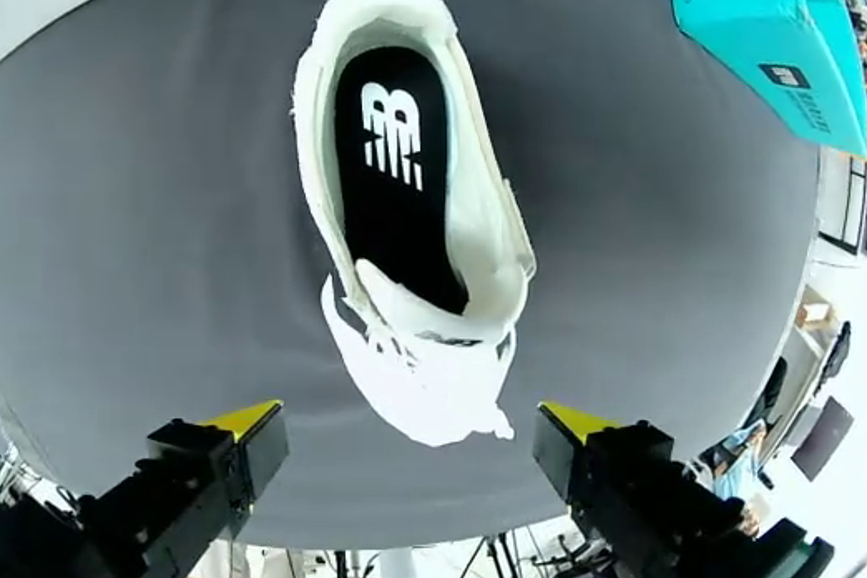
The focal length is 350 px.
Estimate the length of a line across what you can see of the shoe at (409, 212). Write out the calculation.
Actual size ≈ 8.4 cm
Edges: (317, 228), (512, 195)
Size in pixels = √((512 − 317)² + (228 − 195)²) = 198 px
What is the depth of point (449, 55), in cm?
11.8
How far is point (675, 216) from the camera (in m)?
0.263
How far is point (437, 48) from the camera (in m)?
0.116
